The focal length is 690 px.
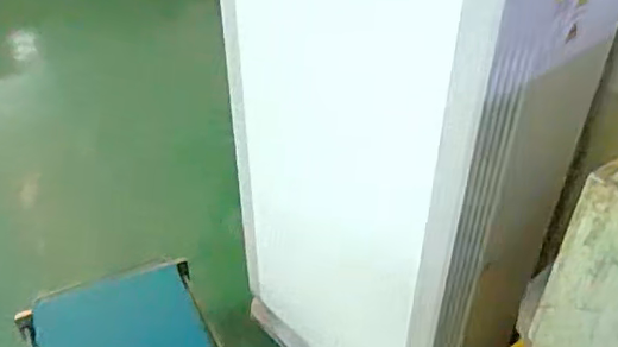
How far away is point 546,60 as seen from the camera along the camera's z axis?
3.274ft

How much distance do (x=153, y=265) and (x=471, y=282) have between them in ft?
2.645

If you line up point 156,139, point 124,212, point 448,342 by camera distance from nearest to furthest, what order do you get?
point 448,342 → point 124,212 → point 156,139

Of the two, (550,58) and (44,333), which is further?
(44,333)

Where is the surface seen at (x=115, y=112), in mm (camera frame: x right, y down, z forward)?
(-770, -237, 2756)

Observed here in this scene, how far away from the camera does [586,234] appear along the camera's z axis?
69.2 centimetres

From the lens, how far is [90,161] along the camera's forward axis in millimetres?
2515

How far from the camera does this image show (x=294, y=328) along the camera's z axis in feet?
5.609

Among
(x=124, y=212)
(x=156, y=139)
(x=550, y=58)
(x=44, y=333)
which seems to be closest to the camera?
(x=550, y=58)

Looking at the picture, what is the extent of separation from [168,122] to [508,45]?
2033 mm

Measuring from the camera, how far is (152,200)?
2.386 meters

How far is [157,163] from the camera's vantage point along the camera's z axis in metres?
2.561

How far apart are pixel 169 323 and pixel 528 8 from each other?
46.19 inches

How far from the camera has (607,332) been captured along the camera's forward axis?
2.384 ft

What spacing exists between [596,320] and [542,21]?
1.365ft

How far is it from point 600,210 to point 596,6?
46.5 cm

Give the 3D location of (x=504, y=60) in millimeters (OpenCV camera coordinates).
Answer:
(256, -146, 929)

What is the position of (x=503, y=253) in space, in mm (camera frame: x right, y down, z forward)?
(377, 159, 1336)

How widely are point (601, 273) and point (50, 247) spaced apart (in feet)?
6.113

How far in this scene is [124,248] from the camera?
85.51 inches

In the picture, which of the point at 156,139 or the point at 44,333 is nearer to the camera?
the point at 44,333

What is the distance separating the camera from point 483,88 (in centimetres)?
93.5
